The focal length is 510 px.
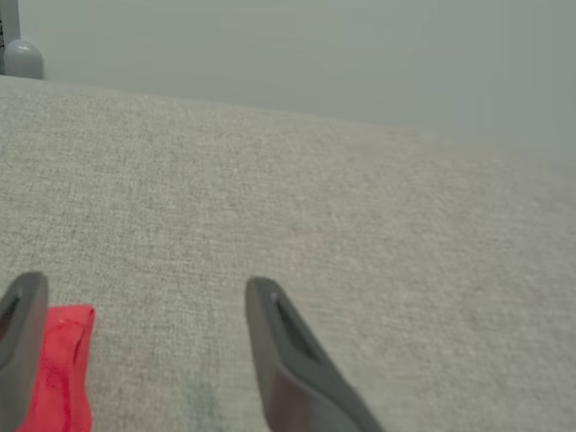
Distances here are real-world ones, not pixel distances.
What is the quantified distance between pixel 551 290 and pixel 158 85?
0.430m

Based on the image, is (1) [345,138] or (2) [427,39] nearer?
(1) [345,138]

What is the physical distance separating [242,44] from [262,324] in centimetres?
46.9

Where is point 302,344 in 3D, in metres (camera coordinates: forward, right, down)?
(0.092, 0.002, 0.023)

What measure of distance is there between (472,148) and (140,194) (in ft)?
0.628

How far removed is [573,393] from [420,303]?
0.168 feet

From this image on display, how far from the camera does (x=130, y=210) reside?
17.5cm

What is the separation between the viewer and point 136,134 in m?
0.218

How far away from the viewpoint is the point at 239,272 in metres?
0.168

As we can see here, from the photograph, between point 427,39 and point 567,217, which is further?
point 427,39

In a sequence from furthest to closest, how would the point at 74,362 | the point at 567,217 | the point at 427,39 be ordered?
the point at 427,39 > the point at 567,217 > the point at 74,362

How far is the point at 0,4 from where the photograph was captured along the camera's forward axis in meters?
0.458

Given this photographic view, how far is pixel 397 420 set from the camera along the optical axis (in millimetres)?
145

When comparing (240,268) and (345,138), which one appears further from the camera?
(345,138)

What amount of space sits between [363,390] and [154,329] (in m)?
0.062

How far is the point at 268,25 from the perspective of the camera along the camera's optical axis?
51.2cm

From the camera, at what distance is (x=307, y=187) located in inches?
8.67

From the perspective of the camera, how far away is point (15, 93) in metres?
0.224

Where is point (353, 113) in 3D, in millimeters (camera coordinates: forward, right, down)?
(587, 66, -109)

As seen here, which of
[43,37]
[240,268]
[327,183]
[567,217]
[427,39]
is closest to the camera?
[240,268]

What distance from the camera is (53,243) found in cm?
15.0

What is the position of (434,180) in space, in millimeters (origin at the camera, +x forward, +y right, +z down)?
(255, 64, -15)

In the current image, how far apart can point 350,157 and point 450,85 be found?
14.34 inches
